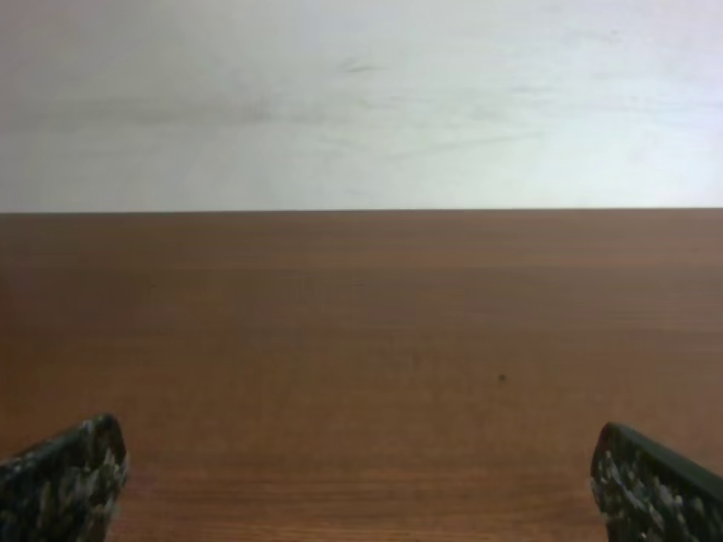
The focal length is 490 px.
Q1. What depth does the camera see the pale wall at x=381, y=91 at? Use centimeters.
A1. 55.5 cm

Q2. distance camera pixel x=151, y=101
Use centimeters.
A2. 57.6 cm

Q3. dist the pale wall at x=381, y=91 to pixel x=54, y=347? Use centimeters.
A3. 41.2 cm

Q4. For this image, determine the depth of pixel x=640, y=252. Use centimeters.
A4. 50.7 cm

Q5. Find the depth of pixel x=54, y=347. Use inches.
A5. 15.8 in

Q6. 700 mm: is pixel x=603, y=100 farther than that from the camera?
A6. No

